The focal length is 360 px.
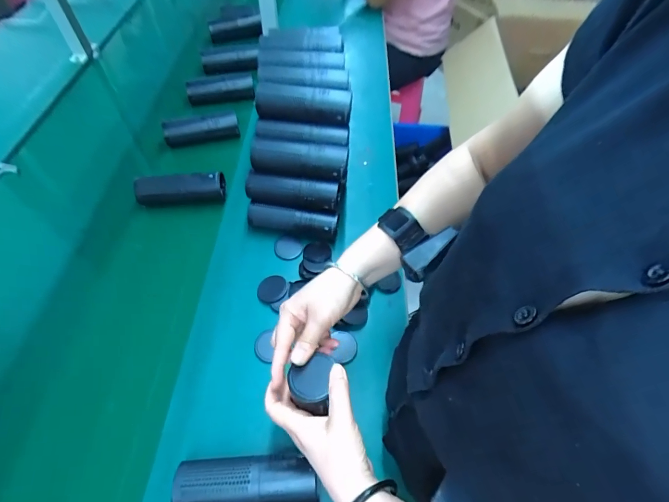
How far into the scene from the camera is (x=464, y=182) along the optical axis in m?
0.388

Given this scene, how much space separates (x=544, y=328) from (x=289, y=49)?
0.704 meters

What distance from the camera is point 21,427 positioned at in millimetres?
553

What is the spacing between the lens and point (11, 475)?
522 mm

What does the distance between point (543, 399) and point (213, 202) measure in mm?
691

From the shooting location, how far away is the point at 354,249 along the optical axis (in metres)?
0.406

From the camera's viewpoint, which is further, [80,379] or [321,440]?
[80,379]

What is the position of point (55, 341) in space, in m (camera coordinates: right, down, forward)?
(-0.457, 0.147, 0.585)

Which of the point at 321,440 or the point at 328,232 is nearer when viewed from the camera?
the point at 321,440

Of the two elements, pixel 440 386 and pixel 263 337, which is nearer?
pixel 440 386

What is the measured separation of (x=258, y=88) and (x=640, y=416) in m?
0.616

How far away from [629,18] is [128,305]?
699 mm

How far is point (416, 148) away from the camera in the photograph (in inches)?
59.41

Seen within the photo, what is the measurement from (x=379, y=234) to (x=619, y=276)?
0.261m

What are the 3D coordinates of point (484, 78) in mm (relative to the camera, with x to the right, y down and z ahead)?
(574, -663, 1374)

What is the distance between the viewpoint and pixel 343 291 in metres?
0.383

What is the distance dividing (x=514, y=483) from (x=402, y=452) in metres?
0.196

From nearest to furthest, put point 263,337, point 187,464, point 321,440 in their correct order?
point 321,440, point 187,464, point 263,337

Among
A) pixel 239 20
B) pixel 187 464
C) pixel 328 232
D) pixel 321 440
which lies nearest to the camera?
pixel 321 440

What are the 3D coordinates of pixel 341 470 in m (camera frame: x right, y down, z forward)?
(0.006, 0.194, 0.317)

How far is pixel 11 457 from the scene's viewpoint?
20.99 inches

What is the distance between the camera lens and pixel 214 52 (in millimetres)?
1018

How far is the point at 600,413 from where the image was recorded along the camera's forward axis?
0.446 ft
